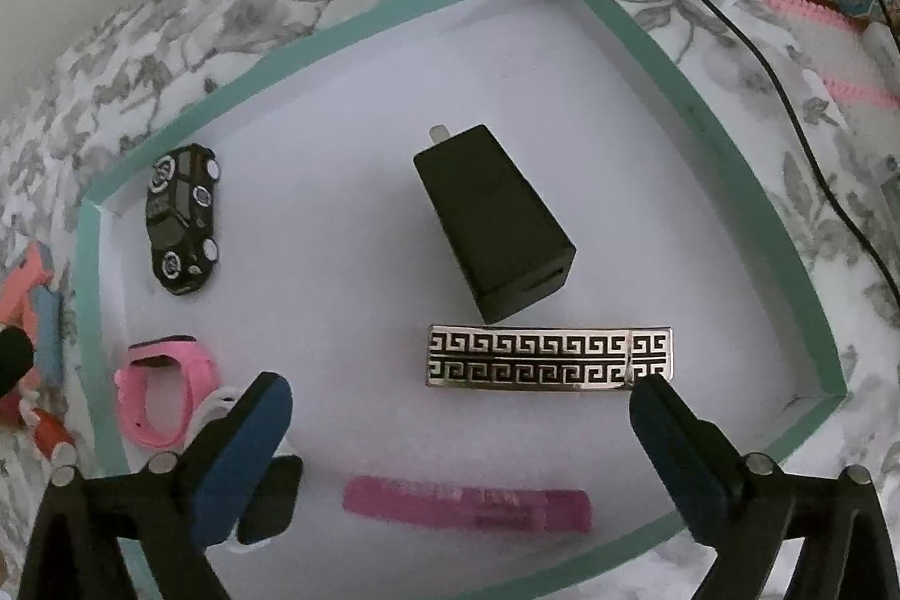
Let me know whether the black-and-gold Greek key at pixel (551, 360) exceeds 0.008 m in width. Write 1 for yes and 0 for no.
1

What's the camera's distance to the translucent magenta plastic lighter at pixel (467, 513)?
The camera sees the translucent magenta plastic lighter at pixel (467, 513) at a depth of 0.121 m.

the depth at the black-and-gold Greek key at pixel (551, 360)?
The distance from the camera to the black-and-gold Greek key at pixel (551, 360) comes out to 0.124 m.

